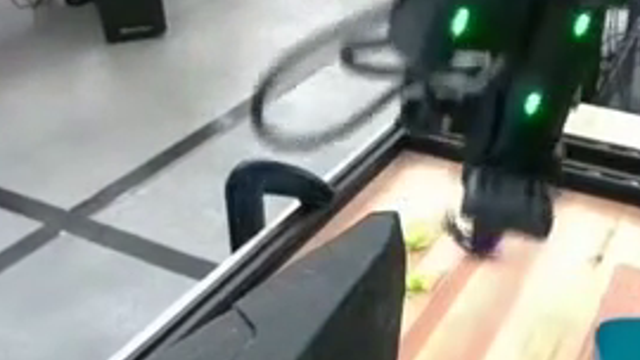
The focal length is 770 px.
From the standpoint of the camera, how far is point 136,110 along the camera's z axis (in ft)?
9.715

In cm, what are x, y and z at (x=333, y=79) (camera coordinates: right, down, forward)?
(6.1, -40.7, 313.9)

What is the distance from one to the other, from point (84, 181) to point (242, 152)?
0.476m

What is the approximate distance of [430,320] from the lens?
57.8 cm

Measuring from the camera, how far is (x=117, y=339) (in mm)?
1912

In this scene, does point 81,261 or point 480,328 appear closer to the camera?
point 480,328

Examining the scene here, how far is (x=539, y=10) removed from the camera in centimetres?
42.3

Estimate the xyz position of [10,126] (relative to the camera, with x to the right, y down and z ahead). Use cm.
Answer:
(-102.7, -19.1, 289.6)

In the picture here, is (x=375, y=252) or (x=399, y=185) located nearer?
(x=375, y=252)

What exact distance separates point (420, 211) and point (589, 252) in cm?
15.5

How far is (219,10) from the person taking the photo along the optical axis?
151.36 inches

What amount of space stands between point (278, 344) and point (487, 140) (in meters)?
0.407

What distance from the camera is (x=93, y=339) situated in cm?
192.1

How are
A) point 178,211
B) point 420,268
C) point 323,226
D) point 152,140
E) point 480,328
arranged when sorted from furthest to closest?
point 152,140, point 178,211, point 323,226, point 420,268, point 480,328

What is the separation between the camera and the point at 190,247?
86.88 inches

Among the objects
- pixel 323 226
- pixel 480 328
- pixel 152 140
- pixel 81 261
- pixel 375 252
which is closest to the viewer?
pixel 375 252

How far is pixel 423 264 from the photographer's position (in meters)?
0.633

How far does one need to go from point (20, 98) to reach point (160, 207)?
99.9cm

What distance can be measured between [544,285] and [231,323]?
0.557 m

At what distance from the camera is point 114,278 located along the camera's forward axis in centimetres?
212.0

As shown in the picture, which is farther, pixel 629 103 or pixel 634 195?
pixel 629 103

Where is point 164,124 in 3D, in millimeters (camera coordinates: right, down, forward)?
(-522, -200, 2857)

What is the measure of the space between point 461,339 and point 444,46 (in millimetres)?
236
